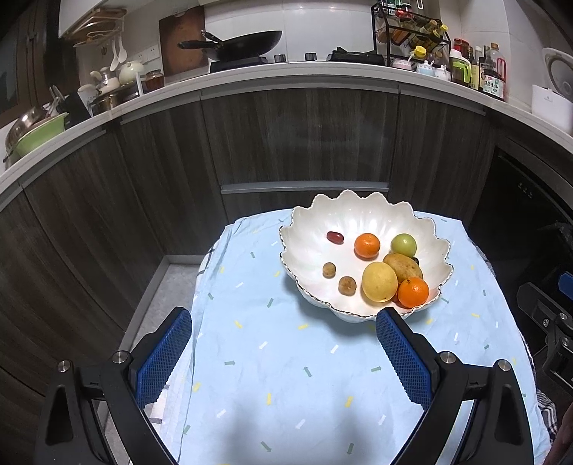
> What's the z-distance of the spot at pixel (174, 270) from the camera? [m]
1.059 m.
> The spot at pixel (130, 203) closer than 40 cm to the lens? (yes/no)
No.
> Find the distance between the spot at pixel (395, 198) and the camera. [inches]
29.9 in.
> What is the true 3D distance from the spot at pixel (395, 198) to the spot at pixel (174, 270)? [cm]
104.3 cm.
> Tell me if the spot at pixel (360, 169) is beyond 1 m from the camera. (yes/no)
No.
